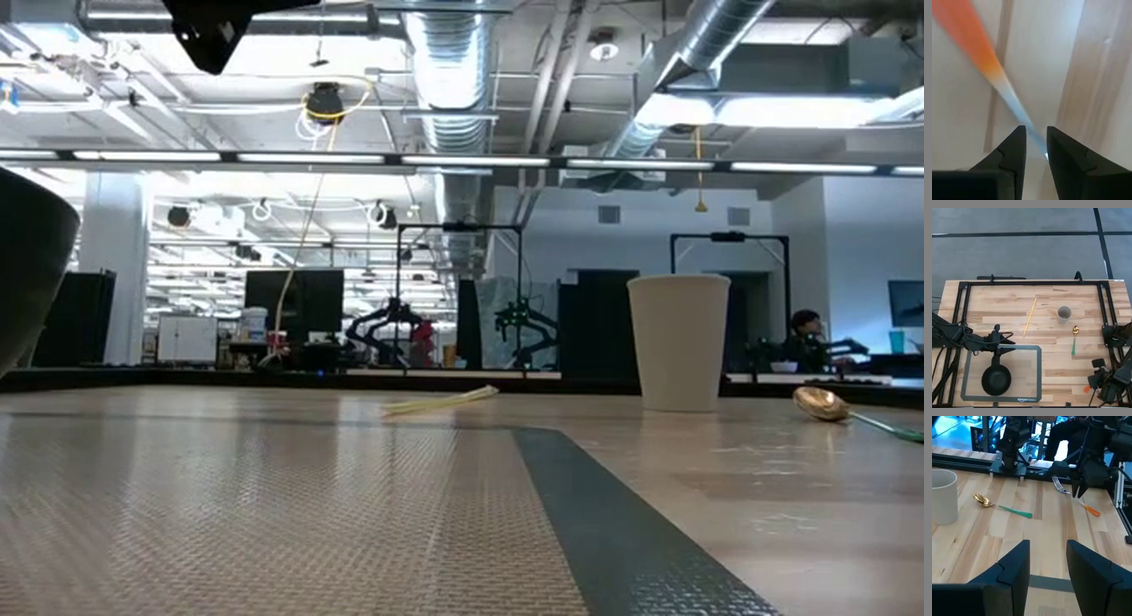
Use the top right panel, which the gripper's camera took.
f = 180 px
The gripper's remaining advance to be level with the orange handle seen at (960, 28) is 2.0 cm.
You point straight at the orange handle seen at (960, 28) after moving 4.6 cm to the left and 5.9 cm up.
